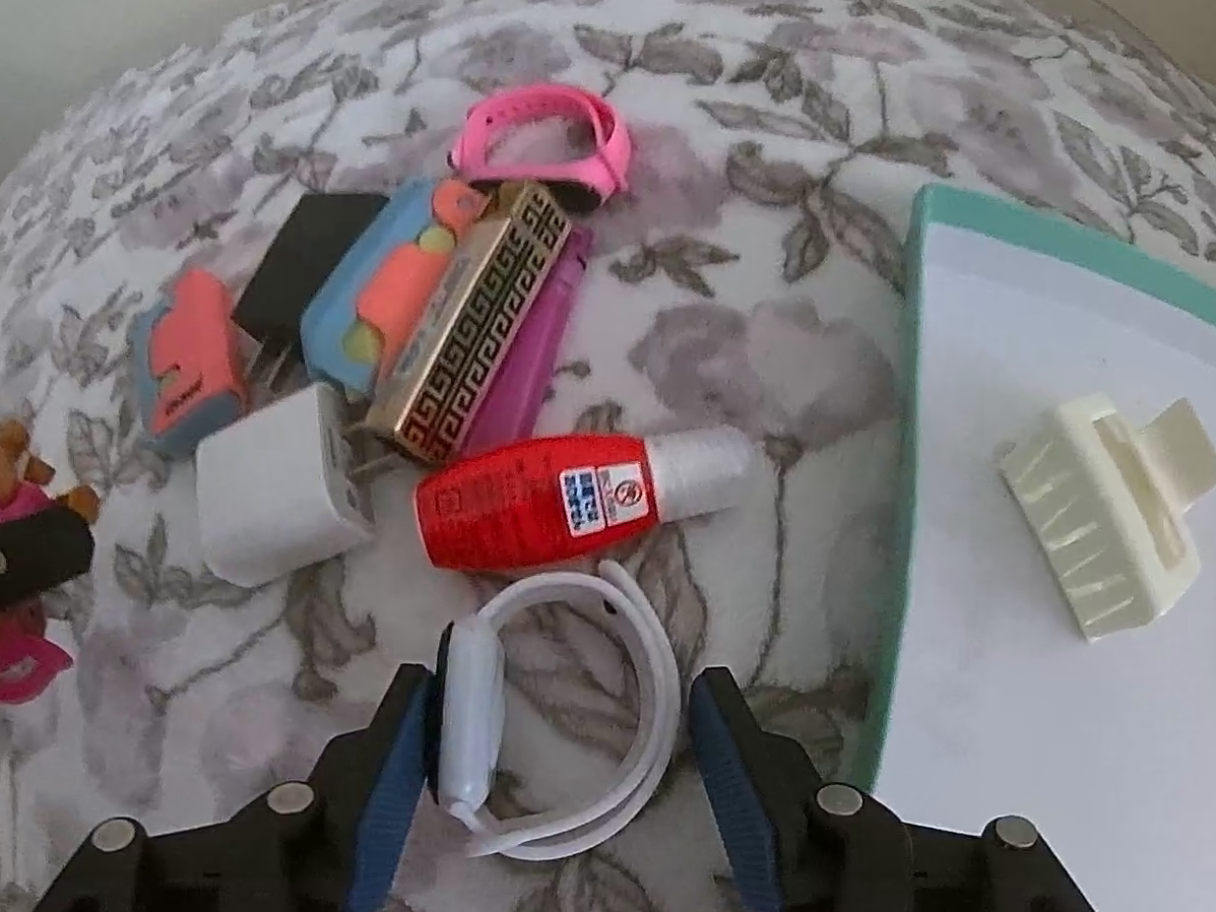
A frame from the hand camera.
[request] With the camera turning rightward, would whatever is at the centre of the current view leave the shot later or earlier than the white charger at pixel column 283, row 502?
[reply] later
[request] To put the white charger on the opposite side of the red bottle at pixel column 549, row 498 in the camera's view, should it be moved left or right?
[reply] right
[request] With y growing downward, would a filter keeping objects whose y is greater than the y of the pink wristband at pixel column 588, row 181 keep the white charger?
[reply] yes
